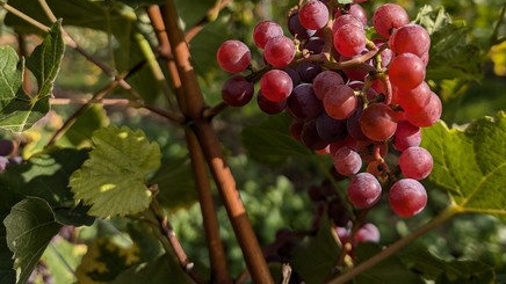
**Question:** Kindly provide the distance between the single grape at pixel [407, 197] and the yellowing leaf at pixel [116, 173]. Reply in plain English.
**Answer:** The single grape at pixel [407, 197] and the yellowing leaf at pixel [116, 173] are 15.4 centimeters apart.

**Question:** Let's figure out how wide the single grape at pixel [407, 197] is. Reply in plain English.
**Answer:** The physical width of the single grape at pixel [407, 197] comes out to 1.6 centimeters.

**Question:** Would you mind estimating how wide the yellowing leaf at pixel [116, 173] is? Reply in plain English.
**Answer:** To fit around the yellowing leaf at pixel [116, 173], the fingers should spread 4.7 centimeters.

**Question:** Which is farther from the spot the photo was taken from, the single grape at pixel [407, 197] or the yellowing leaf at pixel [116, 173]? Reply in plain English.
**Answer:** Depth comparison of the single grape at pixel [407, 197] and the yellowing leaf at pixel [116, 173]: the farther is the yellowing leaf.

